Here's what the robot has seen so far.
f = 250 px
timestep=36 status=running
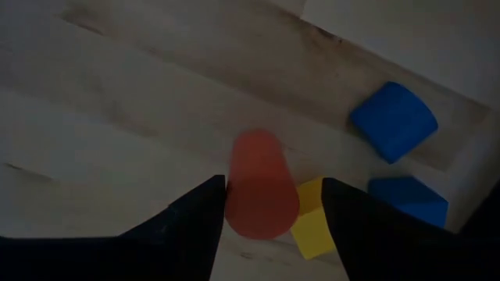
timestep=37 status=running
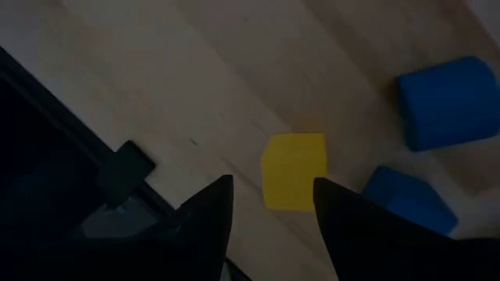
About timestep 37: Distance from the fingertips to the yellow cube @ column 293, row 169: 1.6 cm.
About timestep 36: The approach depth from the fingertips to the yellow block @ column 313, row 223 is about 2.4 cm.
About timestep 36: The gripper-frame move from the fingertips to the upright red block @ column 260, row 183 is 0.7 cm left, 0.3 cm up and 0.4 cm back.
